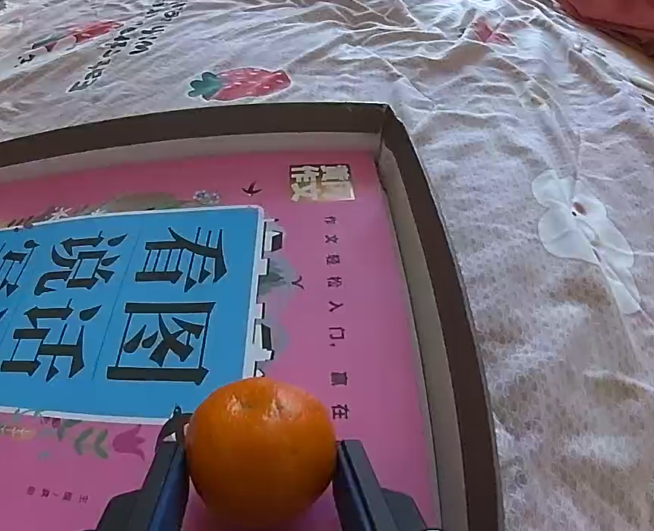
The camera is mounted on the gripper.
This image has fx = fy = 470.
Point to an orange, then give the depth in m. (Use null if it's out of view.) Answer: (259, 449), 0.095 meters
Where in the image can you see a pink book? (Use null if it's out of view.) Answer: (343, 303)
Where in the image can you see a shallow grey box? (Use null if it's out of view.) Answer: (450, 289)
